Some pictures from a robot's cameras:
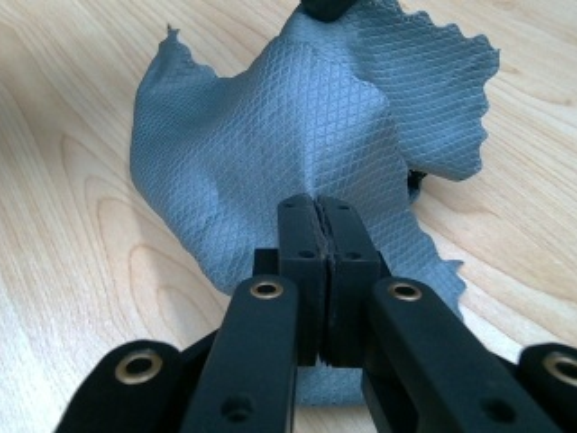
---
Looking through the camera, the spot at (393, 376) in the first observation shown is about 67 mm away.
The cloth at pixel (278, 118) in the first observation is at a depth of 105 mm.
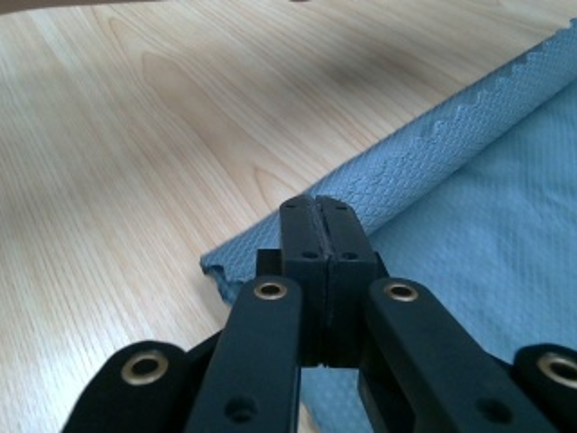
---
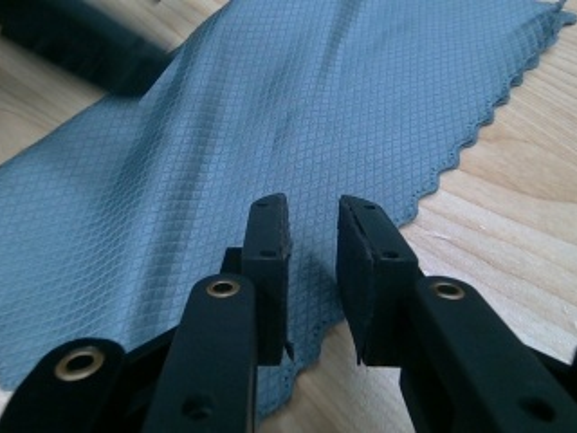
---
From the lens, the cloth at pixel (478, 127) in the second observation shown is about 174 mm away.
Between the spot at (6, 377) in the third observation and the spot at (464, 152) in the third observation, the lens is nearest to the spot at (6, 377) in the third observation.
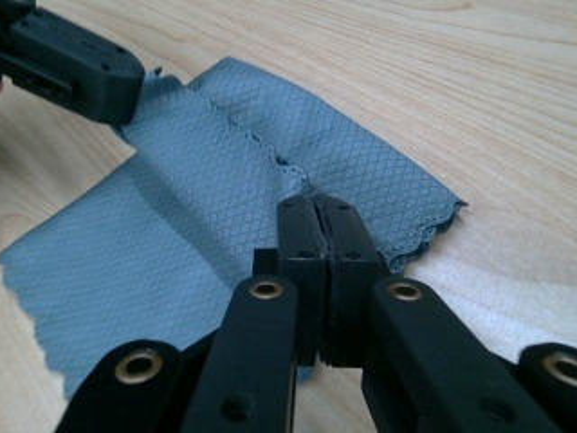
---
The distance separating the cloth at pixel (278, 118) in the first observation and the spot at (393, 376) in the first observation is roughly 69 mm.
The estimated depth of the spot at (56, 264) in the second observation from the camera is 154 mm.
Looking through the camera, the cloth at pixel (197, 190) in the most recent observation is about 116 mm away.
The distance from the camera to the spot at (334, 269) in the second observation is 73 mm.
